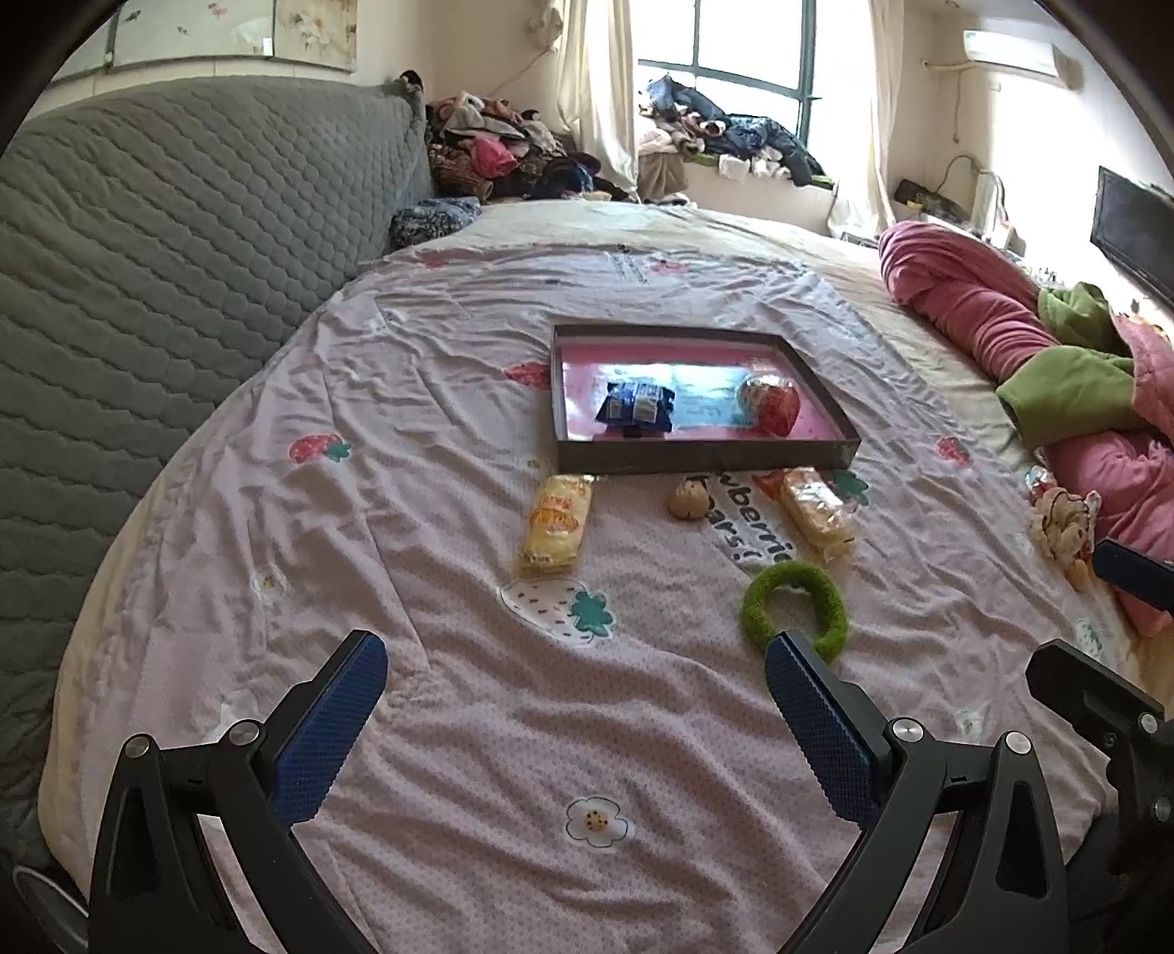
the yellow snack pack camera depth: 0.315 m.
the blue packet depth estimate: 0.412 m.
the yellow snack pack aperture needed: 0.040 m.
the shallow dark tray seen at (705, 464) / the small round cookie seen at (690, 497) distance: 0.058 m.
